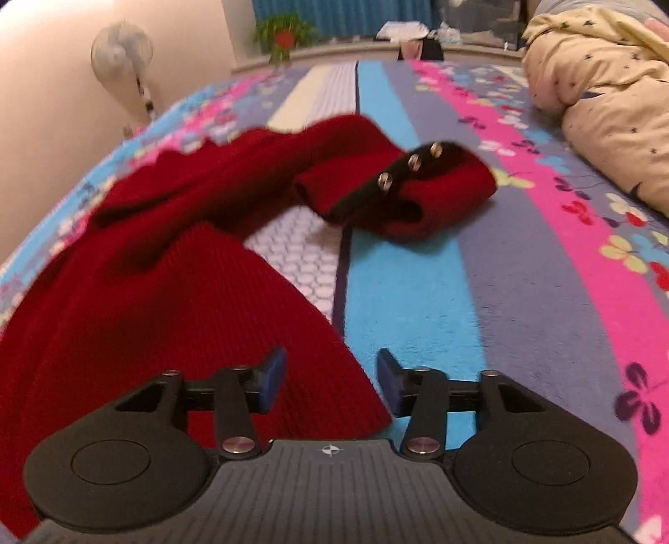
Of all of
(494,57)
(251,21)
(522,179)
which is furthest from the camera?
(251,21)

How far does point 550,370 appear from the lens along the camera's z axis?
177 millimetres

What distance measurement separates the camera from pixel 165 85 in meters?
1.561

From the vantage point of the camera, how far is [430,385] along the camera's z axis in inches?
3.30

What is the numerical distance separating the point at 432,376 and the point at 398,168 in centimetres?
21.5

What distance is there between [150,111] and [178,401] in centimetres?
218.3

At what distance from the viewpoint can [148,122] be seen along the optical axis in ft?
5.488

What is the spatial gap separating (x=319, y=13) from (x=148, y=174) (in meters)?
2.249

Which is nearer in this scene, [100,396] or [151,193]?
[100,396]

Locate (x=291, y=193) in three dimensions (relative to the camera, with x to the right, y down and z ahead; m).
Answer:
(-0.045, -0.099, 0.345)

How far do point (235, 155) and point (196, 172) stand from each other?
0.068 metres

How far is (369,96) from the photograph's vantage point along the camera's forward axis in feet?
2.286

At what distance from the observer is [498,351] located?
196mm

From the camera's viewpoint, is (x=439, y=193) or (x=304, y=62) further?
(x=304, y=62)

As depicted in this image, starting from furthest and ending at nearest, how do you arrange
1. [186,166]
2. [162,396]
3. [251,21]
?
[251,21] > [186,166] > [162,396]

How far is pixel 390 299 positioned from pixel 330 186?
0.109 meters

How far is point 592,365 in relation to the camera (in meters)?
0.170

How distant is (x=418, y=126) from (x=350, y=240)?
361 millimetres

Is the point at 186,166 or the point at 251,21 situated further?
the point at 251,21

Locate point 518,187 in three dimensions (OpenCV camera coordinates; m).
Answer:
(0.249, -0.123, 0.347)

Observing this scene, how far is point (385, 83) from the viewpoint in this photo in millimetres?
796

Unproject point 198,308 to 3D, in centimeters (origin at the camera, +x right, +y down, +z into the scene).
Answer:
(-9.8, 2.0, 21.7)

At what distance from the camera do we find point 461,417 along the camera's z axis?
0.531 ft
